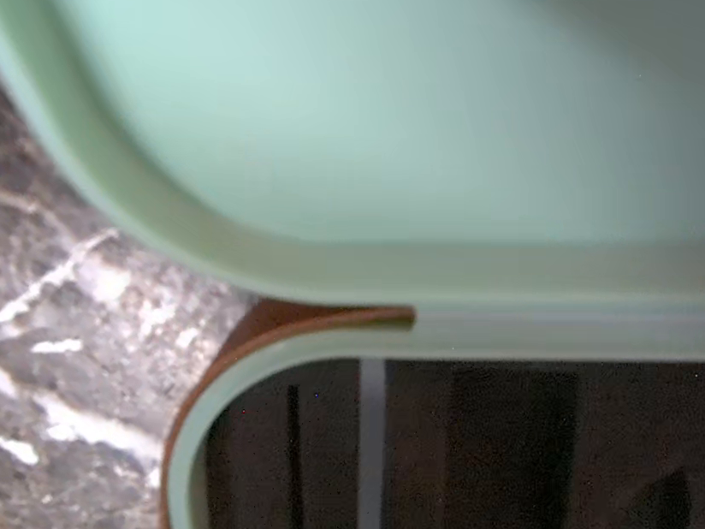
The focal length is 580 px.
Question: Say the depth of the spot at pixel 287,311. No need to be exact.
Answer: roughly 8 centimetres

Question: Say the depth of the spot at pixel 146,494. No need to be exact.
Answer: roughly 10 centimetres

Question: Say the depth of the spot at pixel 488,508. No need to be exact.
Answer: roughly 9 centimetres

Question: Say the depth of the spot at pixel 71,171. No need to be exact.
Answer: roughly 8 centimetres

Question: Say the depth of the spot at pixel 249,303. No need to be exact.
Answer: roughly 9 centimetres

